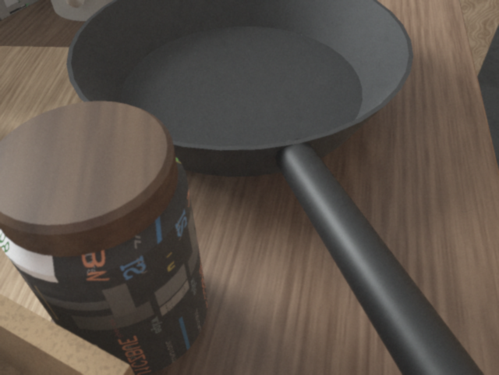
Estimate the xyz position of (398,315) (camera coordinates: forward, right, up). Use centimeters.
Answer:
(15.6, 5.1, -4.4)

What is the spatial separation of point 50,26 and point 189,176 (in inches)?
9.87

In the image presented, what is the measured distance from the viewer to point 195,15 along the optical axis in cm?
40.9

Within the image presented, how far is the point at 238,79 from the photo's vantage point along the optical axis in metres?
0.36

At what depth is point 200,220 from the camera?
0.884 ft

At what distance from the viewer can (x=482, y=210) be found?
0.889 ft

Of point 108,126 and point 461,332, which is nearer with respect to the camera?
point 108,126

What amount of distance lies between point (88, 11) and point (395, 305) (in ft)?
1.31

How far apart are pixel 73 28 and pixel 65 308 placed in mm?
348

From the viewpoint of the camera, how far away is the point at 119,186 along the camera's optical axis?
140mm

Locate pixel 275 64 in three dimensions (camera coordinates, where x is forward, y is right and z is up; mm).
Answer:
(374, 21, 101)

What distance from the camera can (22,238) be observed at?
13.5 cm

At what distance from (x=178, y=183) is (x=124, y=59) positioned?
24.0 centimetres

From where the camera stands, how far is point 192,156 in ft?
0.86

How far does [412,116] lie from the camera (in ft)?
1.09

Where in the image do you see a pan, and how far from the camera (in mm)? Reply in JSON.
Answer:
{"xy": [272, 99], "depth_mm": 342}

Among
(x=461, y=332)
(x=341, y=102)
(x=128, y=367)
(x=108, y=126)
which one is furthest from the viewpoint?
(x=341, y=102)

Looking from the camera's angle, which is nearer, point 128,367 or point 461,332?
point 128,367
